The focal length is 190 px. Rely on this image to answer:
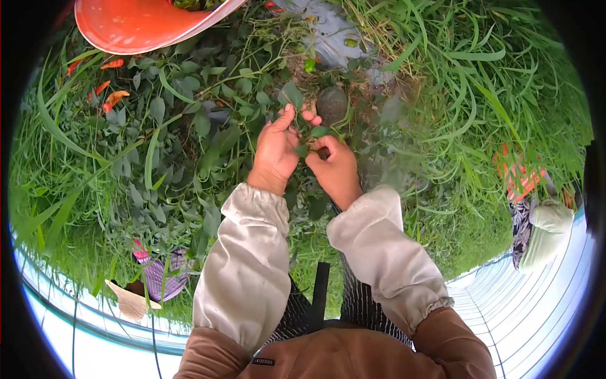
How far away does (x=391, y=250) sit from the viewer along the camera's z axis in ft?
0.844

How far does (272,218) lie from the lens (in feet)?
0.946

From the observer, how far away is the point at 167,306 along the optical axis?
1046 mm

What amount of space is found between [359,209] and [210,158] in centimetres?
25.5

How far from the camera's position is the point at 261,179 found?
0.962 ft

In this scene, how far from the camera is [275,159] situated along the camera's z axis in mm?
298

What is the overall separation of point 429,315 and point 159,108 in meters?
0.541

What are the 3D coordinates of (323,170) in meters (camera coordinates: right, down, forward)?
(0.031, -0.032, 0.311)

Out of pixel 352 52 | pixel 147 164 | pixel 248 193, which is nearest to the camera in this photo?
pixel 147 164

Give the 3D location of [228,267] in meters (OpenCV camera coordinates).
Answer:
(-0.106, 0.107, 0.241)

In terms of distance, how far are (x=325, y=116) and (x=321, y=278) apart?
1.524 ft

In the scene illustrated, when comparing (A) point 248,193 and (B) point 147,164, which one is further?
(A) point 248,193

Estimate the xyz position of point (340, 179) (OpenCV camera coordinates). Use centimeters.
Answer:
(5.7, -1.7, 30.4)

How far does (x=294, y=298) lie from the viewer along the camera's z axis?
1.451 feet

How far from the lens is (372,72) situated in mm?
466

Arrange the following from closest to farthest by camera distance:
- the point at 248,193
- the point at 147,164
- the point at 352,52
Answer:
the point at 147,164, the point at 248,193, the point at 352,52

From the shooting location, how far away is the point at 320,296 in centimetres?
39.3

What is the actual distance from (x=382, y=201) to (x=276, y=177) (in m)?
0.167

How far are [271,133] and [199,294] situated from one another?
10.54 inches

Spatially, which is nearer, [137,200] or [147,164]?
[147,164]

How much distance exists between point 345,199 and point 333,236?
7.6cm

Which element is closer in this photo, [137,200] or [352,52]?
[137,200]

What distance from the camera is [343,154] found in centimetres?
31.1
